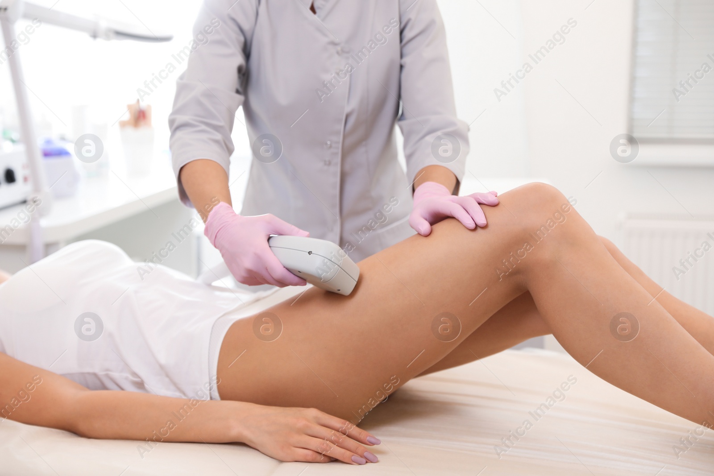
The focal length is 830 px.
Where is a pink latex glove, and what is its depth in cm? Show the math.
Position in the image: (251, 246)
Opposite edges: (210, 213), (303, 285)
Span in the image = √((303 - 210)² + (285 - 213)²) = 118 px
Real span ≈ 15.3 cm
Distance from the camera = focal length × real span / span in the image = 830 × 15.3 / 118 = 107.6 cm
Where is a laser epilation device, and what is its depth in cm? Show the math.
Position in the image: (307, 263)
Opposite edges: (204, 272), (359, 267)
Span in the image = √((359 - 204)² + (272 - 267)²) = 155 px
Real span ≈ 18.4 cm
Distance from the camera = focal length × real span / span in the image = 830 × 18.4 / 155 = 98.5 cm
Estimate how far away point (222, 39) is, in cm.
128.3
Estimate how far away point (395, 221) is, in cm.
142.2
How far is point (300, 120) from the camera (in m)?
1.340
